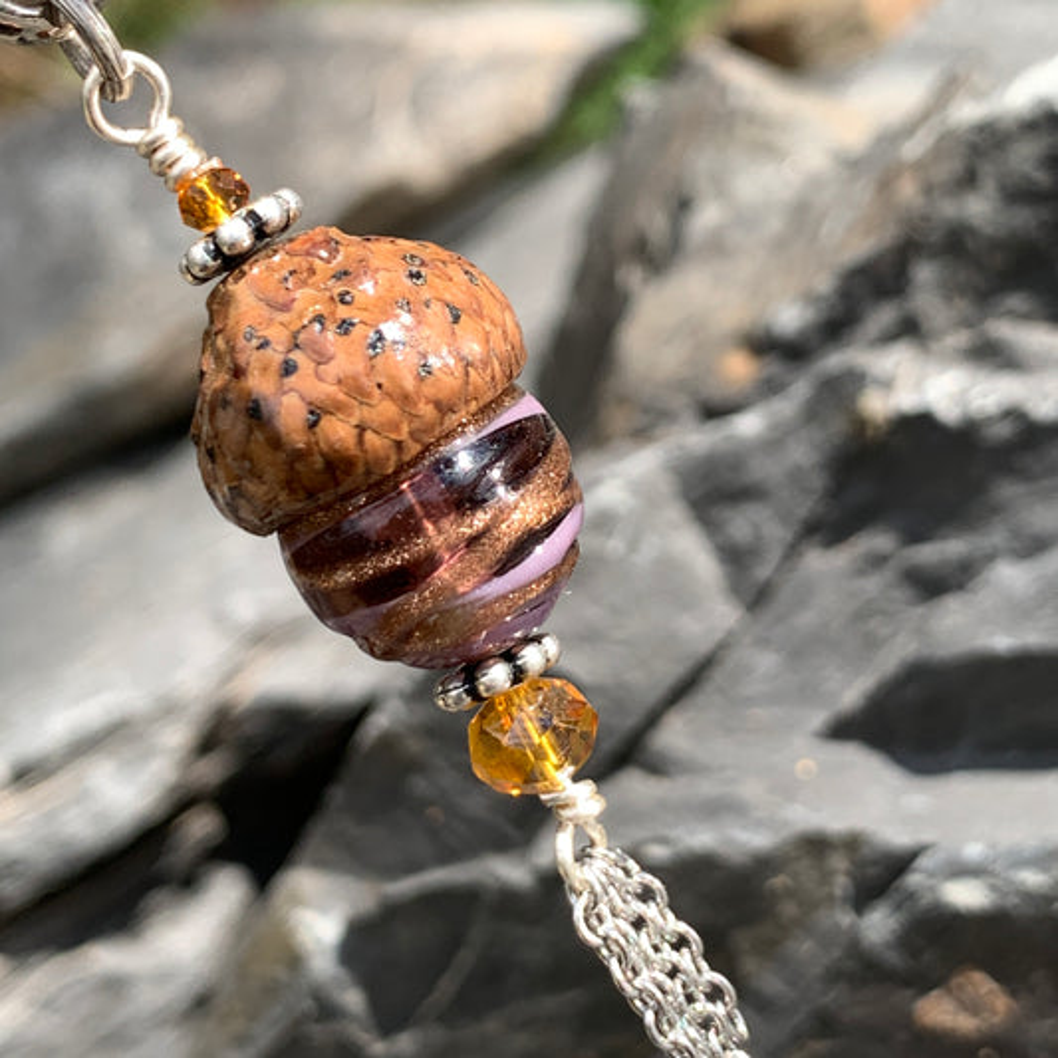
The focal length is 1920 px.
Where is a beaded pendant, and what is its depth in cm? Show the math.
Position in the image: (409, 495)
Endpoints: (84, 2), (727, 1051)
Apparent span = √((727 − 84)² + (1051 − 2)²) = 1230 px
Real span ≈ 7.0 cm
Depth = focal length × real span ÷ apparent span = 1920 × 7.0 ÷ 1230 = 10.9 cm
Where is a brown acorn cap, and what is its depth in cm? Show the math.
Position in the image: (340, 368)
Endpoints: (201, 459), (491, 280)
Apparent span = √((491 − 201)² + (459 − 280)²) = 341 px
Real span ≈ 1.9 cm
Depth = focal length × real span ÷ apparent span = 1920 × 1.9 ÷ 341 = 10.7 cm
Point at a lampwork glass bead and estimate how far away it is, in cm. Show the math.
Position in the image: (447, 542)
Endpoints: (320, 618), (570, 471)
Apparent span = √((570 − 320)² + (618 − 471)²) = 290 px
Real span ≈ 1.7 cm
Depth = focal length × real span ÷ apparent span = 1920 × 1.7 ÷ 290 = 11.3 cm
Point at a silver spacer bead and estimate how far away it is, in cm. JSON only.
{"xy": [497, 673], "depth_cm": 11.2}
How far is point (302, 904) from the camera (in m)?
0.148
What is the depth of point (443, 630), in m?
0.110
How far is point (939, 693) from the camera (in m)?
0.138
